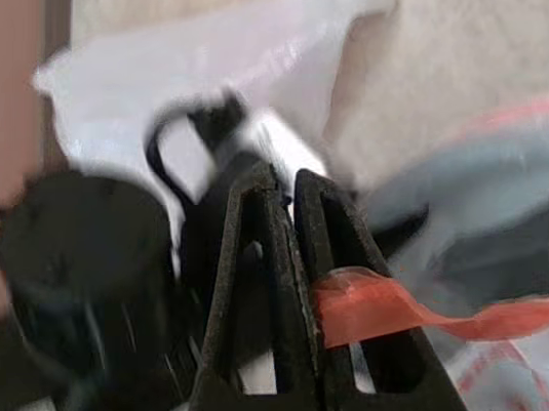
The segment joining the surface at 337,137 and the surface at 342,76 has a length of 2.2 inches.
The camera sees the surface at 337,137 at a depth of 24.8 inches.
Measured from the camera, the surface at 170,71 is 22.4 inches away.
